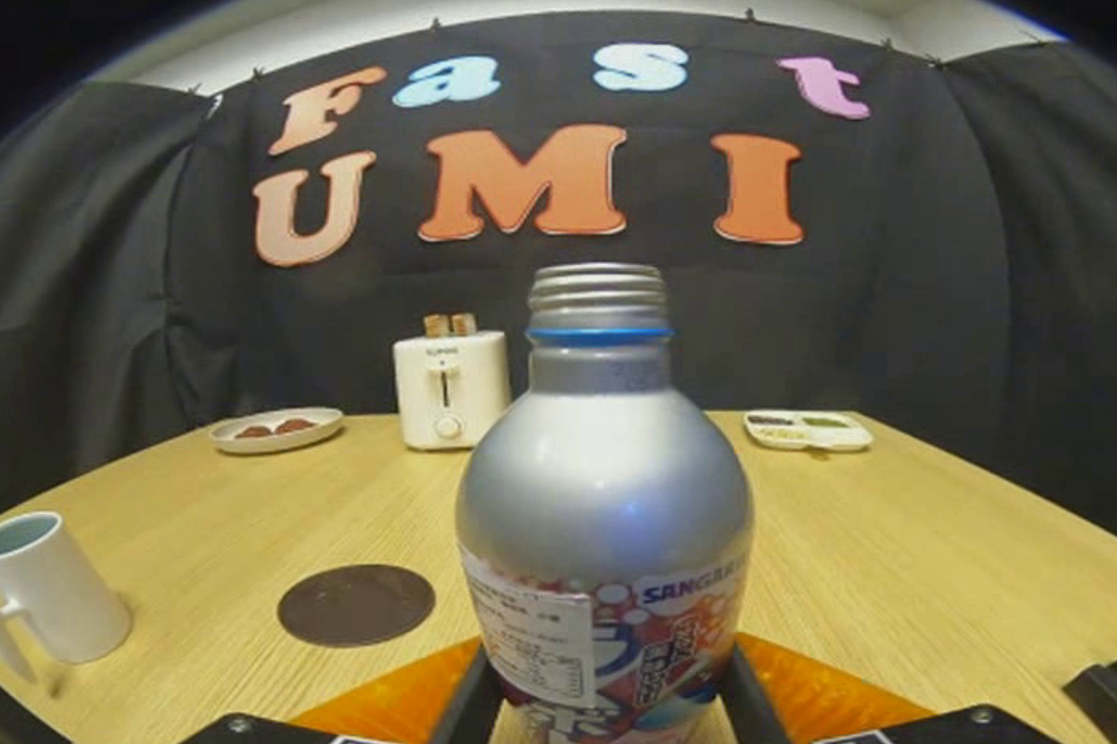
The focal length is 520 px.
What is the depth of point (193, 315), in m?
0.873
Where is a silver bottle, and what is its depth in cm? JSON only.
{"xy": [605, 490], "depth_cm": 9.4}
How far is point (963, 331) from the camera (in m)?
0.784
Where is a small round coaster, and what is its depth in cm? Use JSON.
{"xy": [350, 605], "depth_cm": 27.4}
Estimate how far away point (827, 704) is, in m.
0.094
